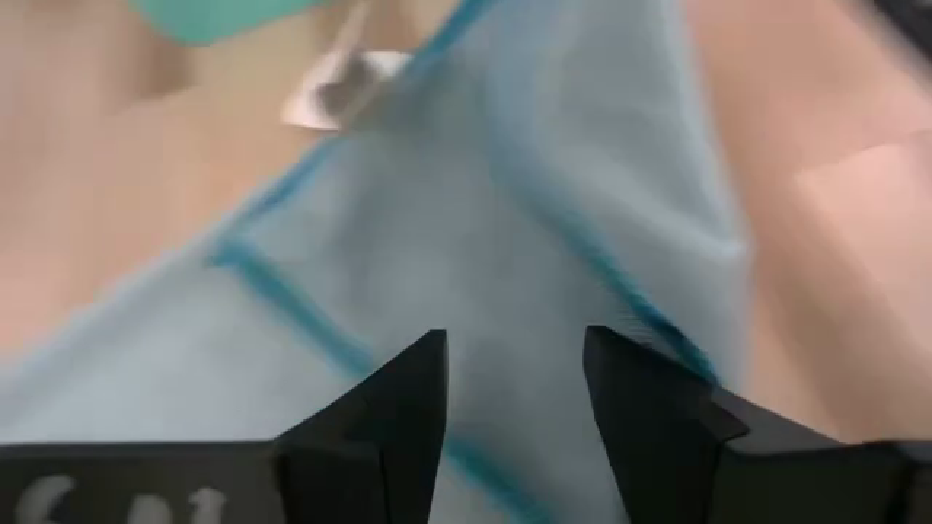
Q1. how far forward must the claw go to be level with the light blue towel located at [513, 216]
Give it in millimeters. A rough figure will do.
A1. Around 41 millimetres to go.

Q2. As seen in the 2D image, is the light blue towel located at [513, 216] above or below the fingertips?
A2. In the 2D image, the light blue towel located at [513, 216] is above the fingertips.

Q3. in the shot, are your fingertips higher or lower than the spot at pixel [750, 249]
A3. The fingertips are lower in the shot.

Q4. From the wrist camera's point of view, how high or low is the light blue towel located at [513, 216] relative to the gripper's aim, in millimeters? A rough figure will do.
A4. 22 millimetres up in the wrist view.

